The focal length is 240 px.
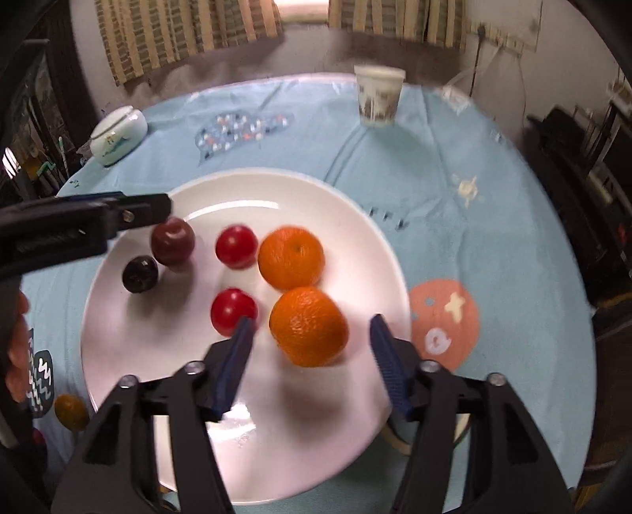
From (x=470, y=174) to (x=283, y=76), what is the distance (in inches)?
36.00

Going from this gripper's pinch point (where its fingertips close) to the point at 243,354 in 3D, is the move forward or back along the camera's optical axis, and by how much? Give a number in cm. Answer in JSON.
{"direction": "back", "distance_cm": 3.5}

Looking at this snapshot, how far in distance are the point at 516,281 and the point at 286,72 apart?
1.031 m

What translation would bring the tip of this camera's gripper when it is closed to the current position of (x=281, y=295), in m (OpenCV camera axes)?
(-0.024, -0.010, 0.043)

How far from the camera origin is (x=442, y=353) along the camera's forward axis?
0.140m

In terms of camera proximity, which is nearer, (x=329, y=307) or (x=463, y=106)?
(x=329, y=307)

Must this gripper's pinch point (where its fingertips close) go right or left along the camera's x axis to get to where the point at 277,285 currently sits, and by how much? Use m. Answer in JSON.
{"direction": "left", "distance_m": 0.024}

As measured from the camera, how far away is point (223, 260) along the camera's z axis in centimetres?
17.1

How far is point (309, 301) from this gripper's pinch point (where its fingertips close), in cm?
1.6

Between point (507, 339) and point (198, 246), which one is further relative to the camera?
point (198, 246)

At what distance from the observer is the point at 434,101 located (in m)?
0.344

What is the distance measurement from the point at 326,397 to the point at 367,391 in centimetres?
2.7

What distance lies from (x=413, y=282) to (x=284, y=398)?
0.401 feet

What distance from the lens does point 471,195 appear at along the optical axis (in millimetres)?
209

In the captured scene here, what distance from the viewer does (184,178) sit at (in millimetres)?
270

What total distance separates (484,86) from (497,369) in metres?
1.066

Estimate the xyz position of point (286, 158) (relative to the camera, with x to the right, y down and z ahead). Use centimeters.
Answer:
(-3.1, -11.8, 27.0)

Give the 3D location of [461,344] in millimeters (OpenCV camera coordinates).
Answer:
(105, 61, 141)

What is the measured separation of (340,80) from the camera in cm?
40.2

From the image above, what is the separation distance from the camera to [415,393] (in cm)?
6.7

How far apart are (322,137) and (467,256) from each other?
0.735 ft

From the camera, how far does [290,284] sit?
0.152 meters

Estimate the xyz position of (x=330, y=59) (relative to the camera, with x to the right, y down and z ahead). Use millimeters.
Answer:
(68, -766, 706)

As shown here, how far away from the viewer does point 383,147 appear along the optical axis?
268 mm

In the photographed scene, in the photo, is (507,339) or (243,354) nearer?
(243,354)

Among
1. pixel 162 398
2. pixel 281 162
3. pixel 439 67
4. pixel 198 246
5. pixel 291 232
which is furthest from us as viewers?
pixel 439 67

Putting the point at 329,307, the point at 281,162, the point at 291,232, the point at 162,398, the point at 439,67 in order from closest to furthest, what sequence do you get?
the point at 162,398 → the point at 329,307 → the point at 291,232 → the point at 281,162 → the point at 439,67
